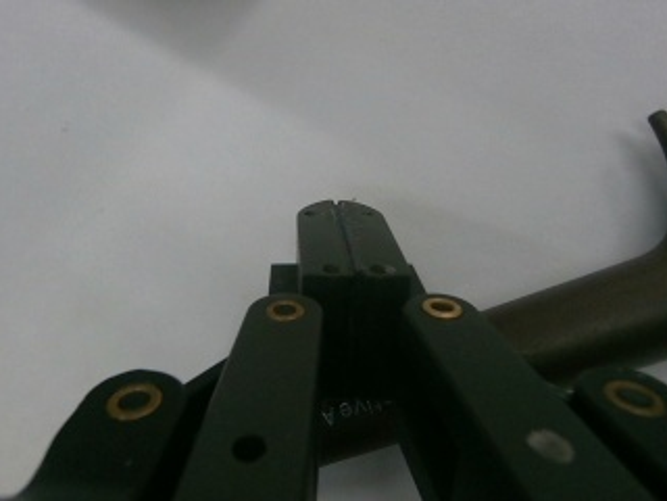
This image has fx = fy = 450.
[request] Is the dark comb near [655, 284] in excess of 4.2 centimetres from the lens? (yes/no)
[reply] Yes
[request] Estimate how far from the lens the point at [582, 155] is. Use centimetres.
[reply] 10.4 centimetres
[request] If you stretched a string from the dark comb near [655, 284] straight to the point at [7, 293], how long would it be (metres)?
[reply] 0.163 metres
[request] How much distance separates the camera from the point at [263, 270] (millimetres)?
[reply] 115 millimetres
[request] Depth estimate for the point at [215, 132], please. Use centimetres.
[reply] 12.7 centimetres
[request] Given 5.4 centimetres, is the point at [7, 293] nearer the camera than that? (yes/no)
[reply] No
